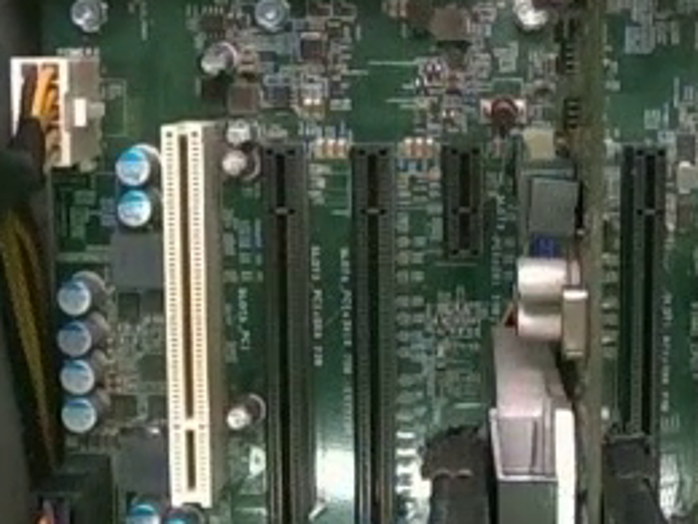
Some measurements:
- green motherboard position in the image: (350, 63)
